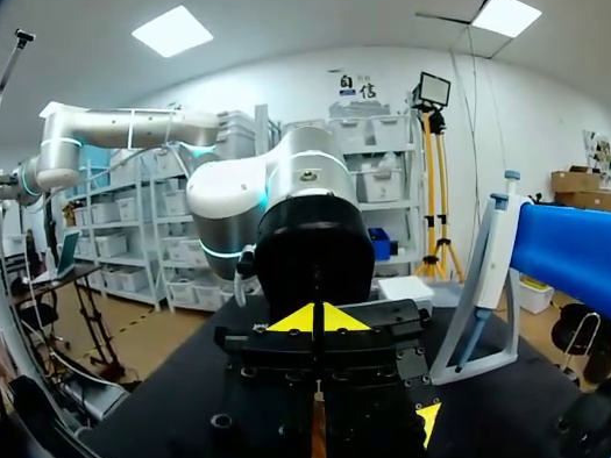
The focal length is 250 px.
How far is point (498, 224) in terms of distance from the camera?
0.18 meters

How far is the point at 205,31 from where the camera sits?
1529 mm

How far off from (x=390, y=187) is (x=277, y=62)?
1840 mm

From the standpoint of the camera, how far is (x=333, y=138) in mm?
331

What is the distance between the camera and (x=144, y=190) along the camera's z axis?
2263 mm

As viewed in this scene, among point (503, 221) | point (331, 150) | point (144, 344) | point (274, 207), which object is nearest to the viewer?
point (274, 207)

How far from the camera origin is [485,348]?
1.034ft

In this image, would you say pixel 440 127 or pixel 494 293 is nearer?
pixel 494 293

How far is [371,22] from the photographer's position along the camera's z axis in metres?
1.59

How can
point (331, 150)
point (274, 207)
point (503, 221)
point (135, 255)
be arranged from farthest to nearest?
point (135, 255), point (331, 150), point (503, 221), point (274, 207)

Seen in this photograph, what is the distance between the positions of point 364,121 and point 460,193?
1250mm

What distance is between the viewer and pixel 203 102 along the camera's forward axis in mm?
2379

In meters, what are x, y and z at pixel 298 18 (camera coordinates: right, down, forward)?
(-0.097, -1.832, 1.554)

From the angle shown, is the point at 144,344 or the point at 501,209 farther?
the point at 144,344

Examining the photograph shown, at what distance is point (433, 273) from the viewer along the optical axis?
62.74 inches

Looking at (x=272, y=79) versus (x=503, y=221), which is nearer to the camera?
(x=503, y=221)

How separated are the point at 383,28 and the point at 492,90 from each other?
1.45 m

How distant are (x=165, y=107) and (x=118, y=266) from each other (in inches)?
84.17

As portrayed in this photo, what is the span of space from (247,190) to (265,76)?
2541 mm

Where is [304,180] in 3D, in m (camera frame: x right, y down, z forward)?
(-0.001, -0.044, 0.220)

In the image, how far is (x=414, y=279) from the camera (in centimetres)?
55.3

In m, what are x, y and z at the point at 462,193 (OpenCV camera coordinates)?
(1.558, -0.340, 2.067)

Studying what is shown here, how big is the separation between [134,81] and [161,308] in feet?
8.82
